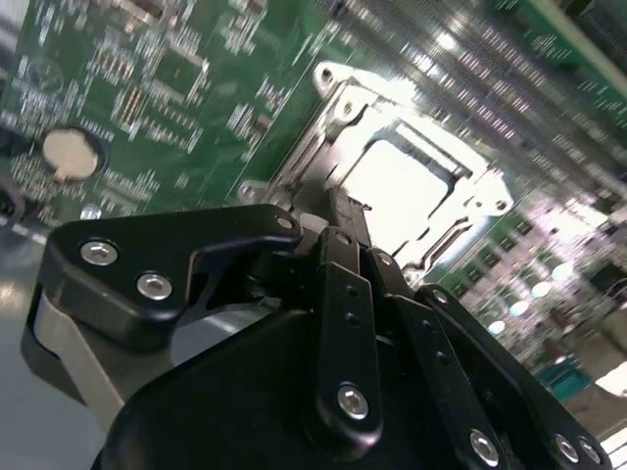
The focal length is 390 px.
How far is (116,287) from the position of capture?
2.61 inches

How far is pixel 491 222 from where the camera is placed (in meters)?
0.176

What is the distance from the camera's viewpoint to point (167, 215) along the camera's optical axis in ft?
0.297

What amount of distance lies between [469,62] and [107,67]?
13.3 centimetres

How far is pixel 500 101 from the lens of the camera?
0.149m

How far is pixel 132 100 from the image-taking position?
0.147m

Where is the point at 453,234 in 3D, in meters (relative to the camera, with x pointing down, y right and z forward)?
(0.001, 0.063, 0.174)

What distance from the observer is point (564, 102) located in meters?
0.149

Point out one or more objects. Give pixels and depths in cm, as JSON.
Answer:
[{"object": "cpu", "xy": [402, 180], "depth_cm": 15.7}, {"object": "coin battery", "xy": [72, 151], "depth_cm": 14.9}]

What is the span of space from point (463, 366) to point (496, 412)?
0.013m

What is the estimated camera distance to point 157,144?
0.155m

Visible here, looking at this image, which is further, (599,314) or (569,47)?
(599,314)

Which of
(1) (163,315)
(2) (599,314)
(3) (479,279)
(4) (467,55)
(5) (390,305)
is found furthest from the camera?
(2) (599,314)

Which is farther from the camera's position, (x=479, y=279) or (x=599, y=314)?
(x=599, y=314)

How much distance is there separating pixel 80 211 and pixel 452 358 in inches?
6.31

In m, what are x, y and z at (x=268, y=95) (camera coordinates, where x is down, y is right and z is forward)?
(-0.052, -0.016, 0.147)

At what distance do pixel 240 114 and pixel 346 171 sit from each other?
0.047 m

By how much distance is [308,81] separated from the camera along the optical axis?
0.477 feet
